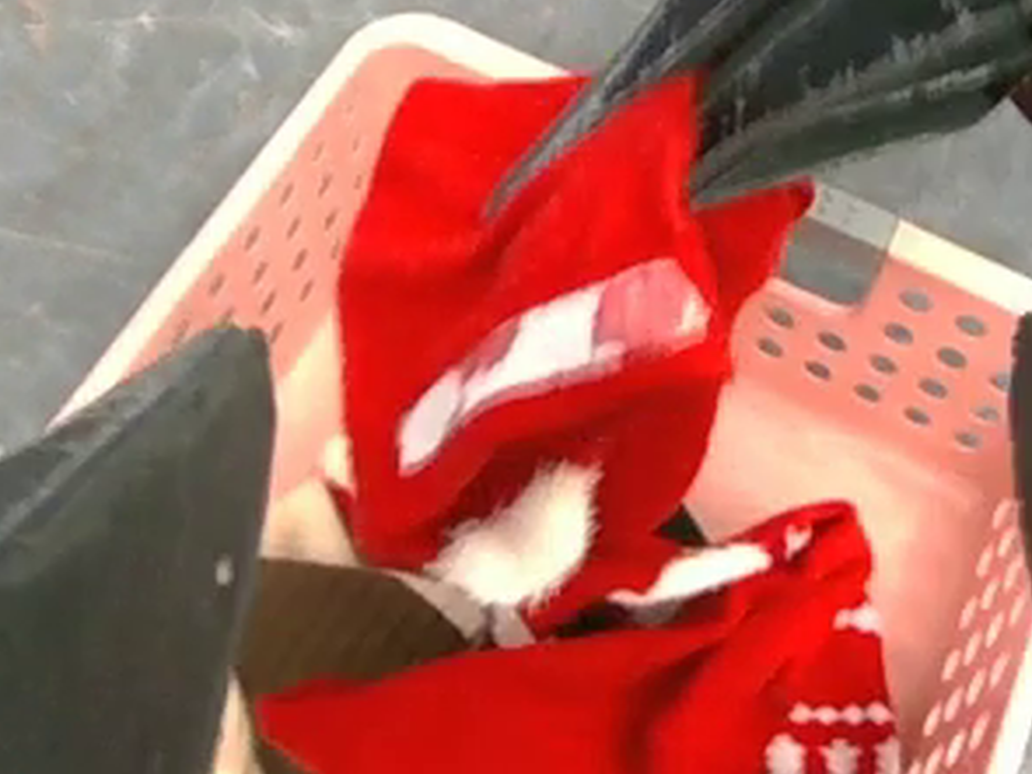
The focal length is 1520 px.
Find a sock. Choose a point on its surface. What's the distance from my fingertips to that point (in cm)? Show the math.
Where the fingertips would meet: pixel (637, 356), depth ≈ 14.9 cm
Sock: pixel (536, 320), depth ≈ 19.0 cm
Ahead = object depth - fingertip depth = 19.0 - 14.9 = 4.1 cm
Right of the fingertips ≈ -1.3 cm
Down from the fingertips ≈ 0.1 cm
Straight-line distance = √(ahead² + right² + down²) = √(4.1² + (-1.3)² + 0.1²) = 4.3 cm
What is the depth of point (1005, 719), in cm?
30.9
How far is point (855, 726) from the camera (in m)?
0.371
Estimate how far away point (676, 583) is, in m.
0.316
